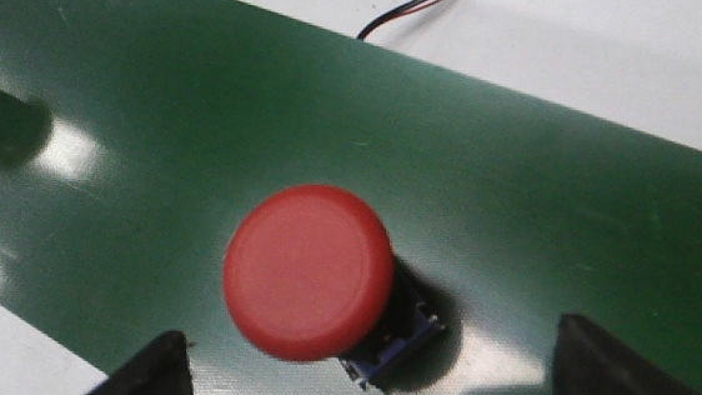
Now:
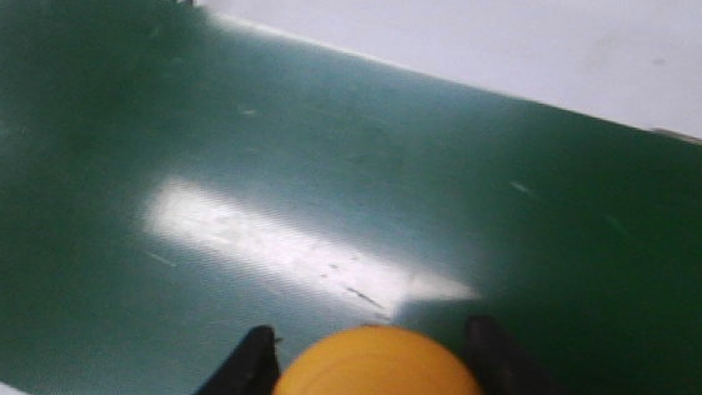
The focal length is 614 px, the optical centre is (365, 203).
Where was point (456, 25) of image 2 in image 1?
[639, 97]
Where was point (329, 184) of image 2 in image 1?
[521, 243]
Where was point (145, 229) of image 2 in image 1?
hidden
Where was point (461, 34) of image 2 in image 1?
[644, 106]
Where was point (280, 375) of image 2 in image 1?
on the gripper
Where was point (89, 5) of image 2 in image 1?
[288, 44]
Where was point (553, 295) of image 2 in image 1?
out of view
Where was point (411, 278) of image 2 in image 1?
hidden
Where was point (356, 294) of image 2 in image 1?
hidden
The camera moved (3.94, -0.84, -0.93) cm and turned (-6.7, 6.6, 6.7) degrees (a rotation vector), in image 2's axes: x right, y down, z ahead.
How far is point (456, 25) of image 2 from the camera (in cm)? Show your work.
Same point in image 1: (639, 97)
Lens distortion: small
Corrected for the turn = (639, 97) rotated by (6.7, -6.6, -6.7) degrees = (547, 0)
Shift in x = 547 - 456 = 91 px
Pixels from centre = 547 - 365 = 182 px
Depth = (focal length * move right - pixels from centre * move ahead) / shift = (614 * 3.94 - 182 * (-0.93)) / 91 = (2419.16 - (-169.26)) / 91 = 2588.42 / 91 = 28.4 cm
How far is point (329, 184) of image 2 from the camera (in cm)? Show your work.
Same point in image 1: (521, 243)
Lens distortion: small
Corrected for the turn = (521, 243) rotated by (6.7, -6.6, -6.7) degrees = (447, 157)
Shift in x = 447 - 329 = 118 px
Pixels from centre = 447 - 365 = 82 px
Depth = (focal length * move right - pixels from centre * move ahead) / shift = (614 * 3.94 - 82 * (-0.93)) / 118 = (2419.16 - (-76.26)) / 118 = 2495.42 / 118 = 21.1 cm
